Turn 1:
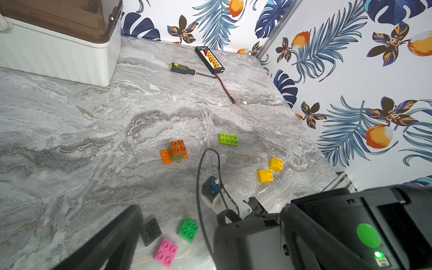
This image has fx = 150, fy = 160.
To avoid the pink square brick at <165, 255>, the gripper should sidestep right.
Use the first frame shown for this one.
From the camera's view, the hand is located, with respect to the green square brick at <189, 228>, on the right.
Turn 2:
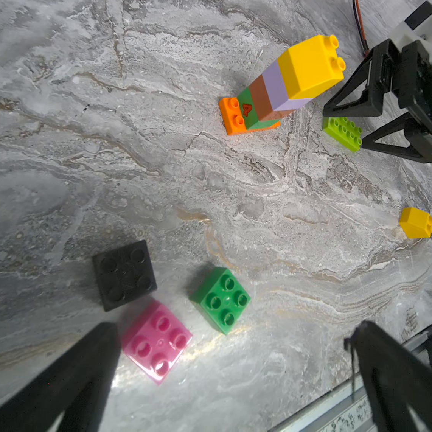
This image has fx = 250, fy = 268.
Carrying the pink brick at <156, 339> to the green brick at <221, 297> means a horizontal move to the right in the frame.
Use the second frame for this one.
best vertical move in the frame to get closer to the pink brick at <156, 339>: down
